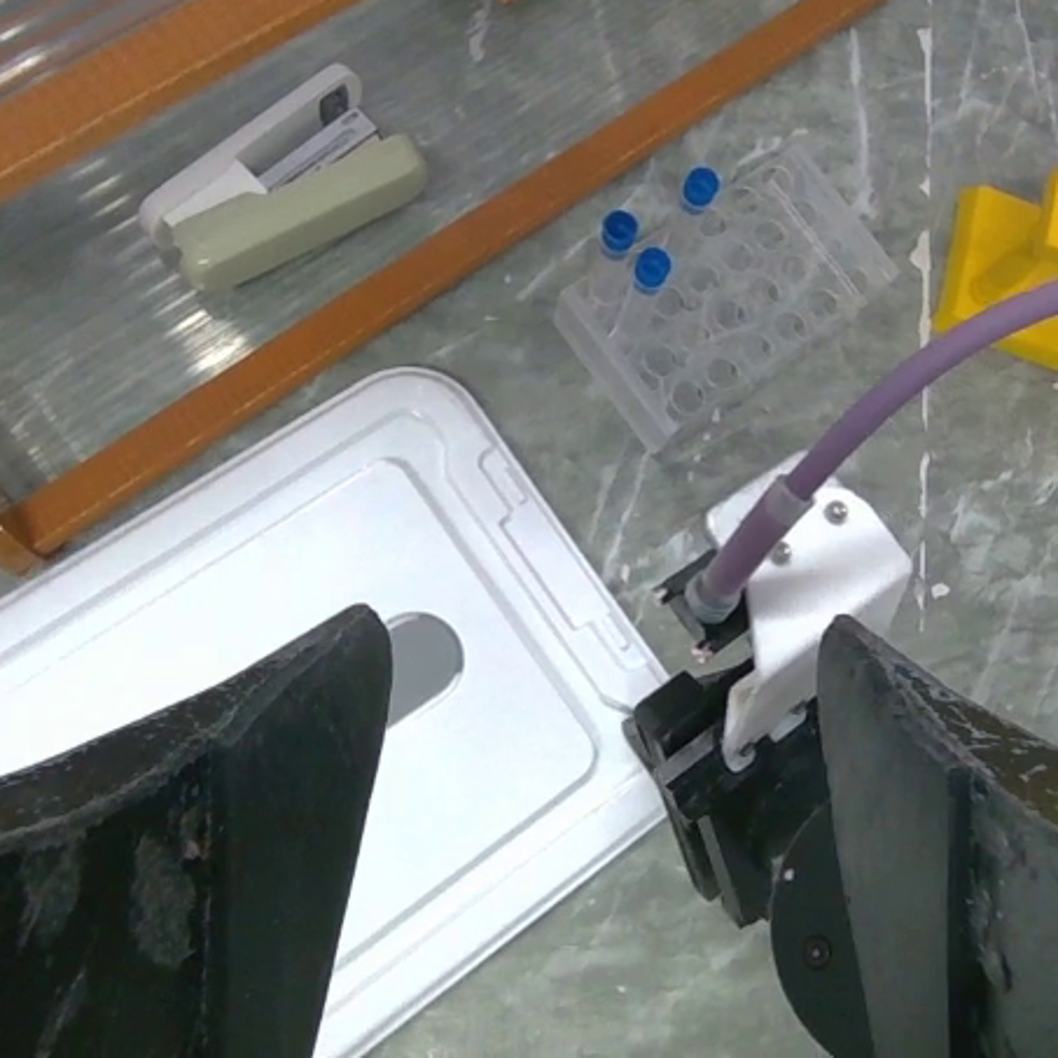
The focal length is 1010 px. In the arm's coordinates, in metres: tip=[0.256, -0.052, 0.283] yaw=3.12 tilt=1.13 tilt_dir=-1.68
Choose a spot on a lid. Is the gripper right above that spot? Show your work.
Lid: pixel (381, 510)
Where the gripper would land: (498, 696)
Error right in the image ≈ -0.051 m
Error up in the image ≈ 0.072 m
Image right, in the arm's axes = (cos(yaw), sin(yaw)) = (cos(3.12), sin(3.12)) = (-1.000, 0.022)
Image up, in the arm's axes = (-sin(yaw), cos(yaw)) = (-0.022, -1.000)
Move = error right × image right + error up × image up = -0.051 × (-1.000, 0.022) + 0.072 × (-0.022, -1.000) = (0.049, -0.073) m
Target = tip + move = (0.256, -0.052) + (0.049, -0.073) = (0.305, -0.125) m
Distance to move = √(0.049² + (-0.073)²) = 0.088 m
Lined up (within 0.02 m)? 0.088 ≥ 0.02, so no
